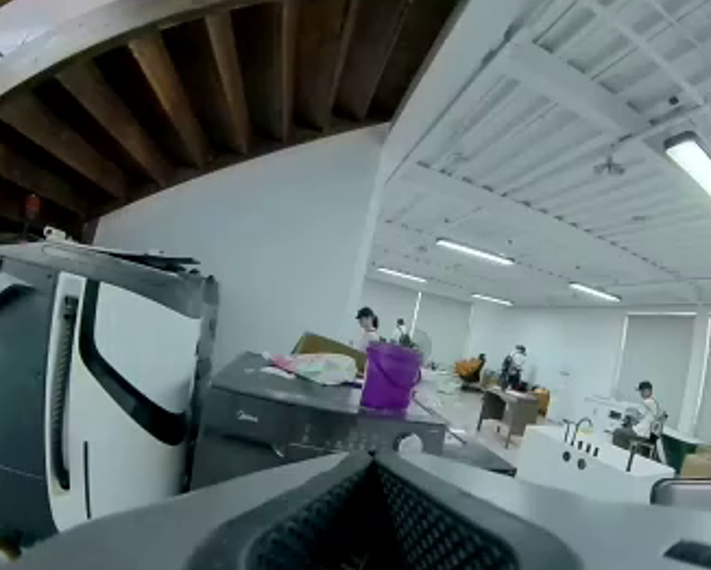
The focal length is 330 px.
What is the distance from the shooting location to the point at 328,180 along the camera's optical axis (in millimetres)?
2113

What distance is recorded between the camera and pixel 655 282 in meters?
3.689

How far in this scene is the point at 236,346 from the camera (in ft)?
6.359

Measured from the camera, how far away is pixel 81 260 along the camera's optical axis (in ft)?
2.416

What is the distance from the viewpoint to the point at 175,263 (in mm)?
1006

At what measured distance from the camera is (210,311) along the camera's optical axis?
1.629 metres

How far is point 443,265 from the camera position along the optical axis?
16.124 ft

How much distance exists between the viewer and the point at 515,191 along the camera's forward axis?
2.816 m

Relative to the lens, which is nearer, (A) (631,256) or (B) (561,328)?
(A) (631,256)

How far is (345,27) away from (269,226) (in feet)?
3.933

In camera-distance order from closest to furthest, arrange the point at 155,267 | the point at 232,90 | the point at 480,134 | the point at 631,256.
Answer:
1. the point at 155,267
2. the point at 232,90
3. the point at 480,134
4. the point at 631,256

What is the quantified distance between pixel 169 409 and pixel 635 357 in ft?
20.290

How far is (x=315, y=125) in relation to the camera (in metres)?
2.043

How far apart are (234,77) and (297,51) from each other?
0.331m

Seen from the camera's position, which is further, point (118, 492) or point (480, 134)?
point (480, 134)

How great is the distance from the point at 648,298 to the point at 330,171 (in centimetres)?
513.8

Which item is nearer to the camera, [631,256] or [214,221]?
[214,221]

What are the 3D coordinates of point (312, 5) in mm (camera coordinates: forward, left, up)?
(1099, 177, 1131)

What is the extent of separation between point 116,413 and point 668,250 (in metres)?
4.616

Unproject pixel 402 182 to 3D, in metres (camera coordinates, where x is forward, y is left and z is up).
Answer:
(3.081, -0.449, 0.991)

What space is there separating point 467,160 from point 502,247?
202.2 cm

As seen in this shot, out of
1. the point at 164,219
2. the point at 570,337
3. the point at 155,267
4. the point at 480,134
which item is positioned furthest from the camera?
the point at 570,337

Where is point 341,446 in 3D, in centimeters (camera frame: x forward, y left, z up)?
(71.6, 3.4, -37.3)
